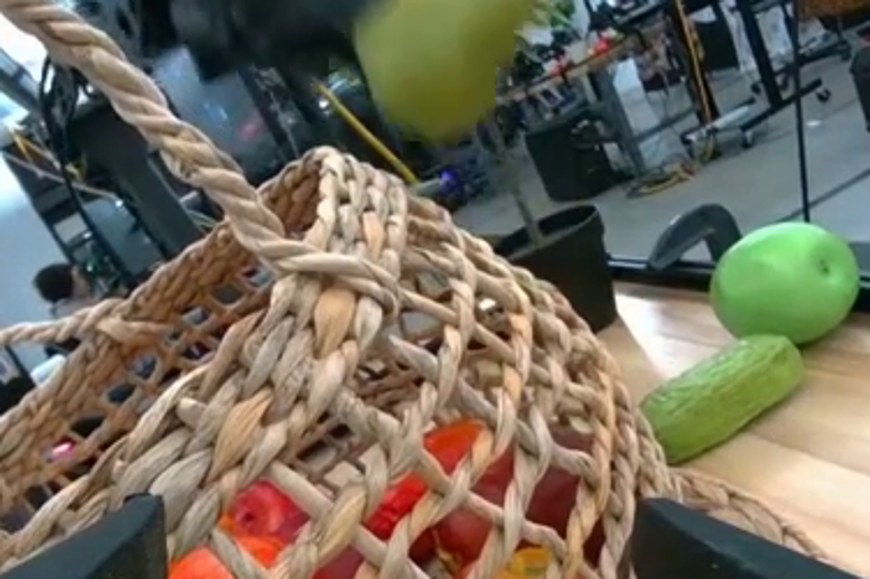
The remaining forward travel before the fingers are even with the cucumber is 31cm.
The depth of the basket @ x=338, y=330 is 19cm.
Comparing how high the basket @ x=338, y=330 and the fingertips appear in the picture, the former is higher.
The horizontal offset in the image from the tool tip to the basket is 1cm to the left.
